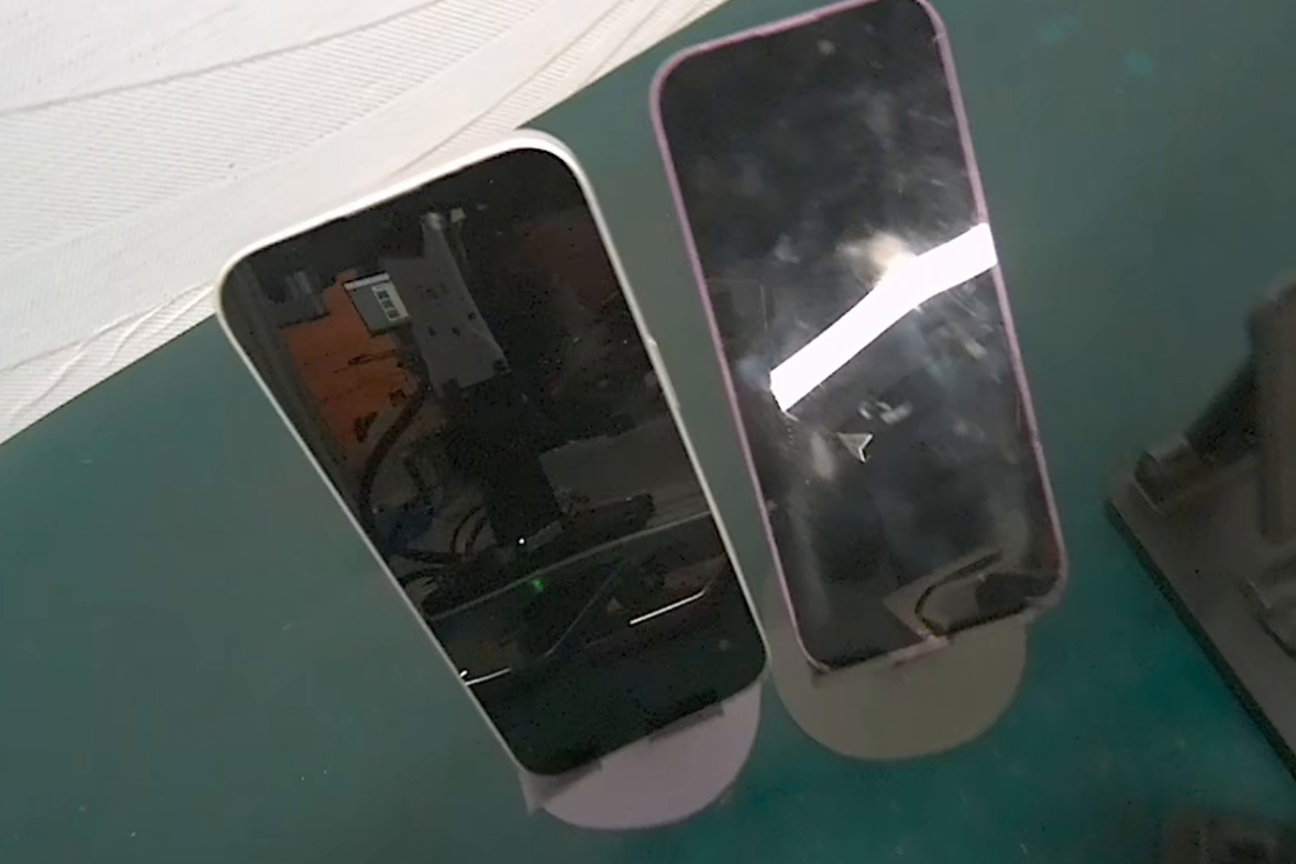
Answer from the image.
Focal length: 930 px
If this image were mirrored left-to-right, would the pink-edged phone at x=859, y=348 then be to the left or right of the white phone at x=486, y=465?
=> Left
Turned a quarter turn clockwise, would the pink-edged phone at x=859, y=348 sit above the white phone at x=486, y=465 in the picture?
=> No
